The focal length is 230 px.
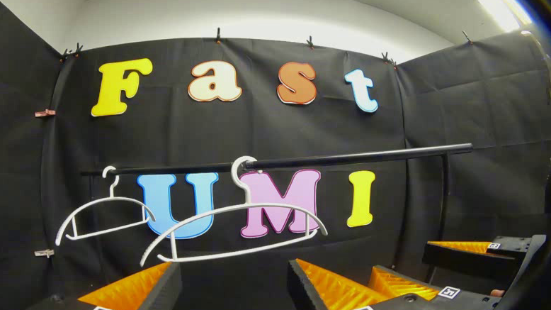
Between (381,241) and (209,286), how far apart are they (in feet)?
3.00

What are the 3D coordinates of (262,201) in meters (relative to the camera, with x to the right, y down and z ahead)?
(-0.051, 0.222, 0.928)

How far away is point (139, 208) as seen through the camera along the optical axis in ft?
2.57

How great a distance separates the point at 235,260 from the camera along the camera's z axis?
87.5cm

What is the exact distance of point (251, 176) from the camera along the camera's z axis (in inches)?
36.47

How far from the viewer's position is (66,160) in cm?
71.3

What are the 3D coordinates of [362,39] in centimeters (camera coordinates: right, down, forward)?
(61.4, -84.8, 123.6)

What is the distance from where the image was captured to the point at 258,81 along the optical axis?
100.2 cm

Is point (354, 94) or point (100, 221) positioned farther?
point (354, 94)

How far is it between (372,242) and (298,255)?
0.42m

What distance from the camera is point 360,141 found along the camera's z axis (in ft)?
3.49

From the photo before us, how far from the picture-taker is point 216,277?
845mm

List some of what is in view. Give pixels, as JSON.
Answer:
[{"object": "black rail", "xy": [277, 162]}]

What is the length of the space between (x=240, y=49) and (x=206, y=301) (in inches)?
55.36

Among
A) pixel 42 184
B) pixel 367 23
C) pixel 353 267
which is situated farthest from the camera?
pixel 367 23

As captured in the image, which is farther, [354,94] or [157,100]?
[354,94]

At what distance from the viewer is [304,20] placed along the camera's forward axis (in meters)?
1.15

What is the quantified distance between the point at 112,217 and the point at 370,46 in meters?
1.81
